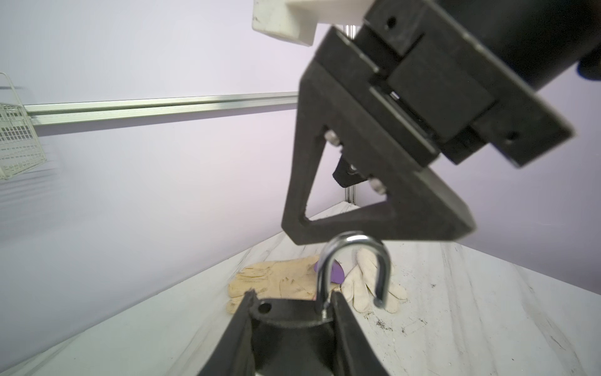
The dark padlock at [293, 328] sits 7.4 centimetres from the camera.
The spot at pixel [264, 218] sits 66.6 centimetres from the camera.
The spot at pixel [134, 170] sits 44.5 centimetres from the camera.
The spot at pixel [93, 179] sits 40.9 centimetres from the camera.
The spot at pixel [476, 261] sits 50.3 centimetres from the camera.
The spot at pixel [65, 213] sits 39.5 centimetres from the camera.
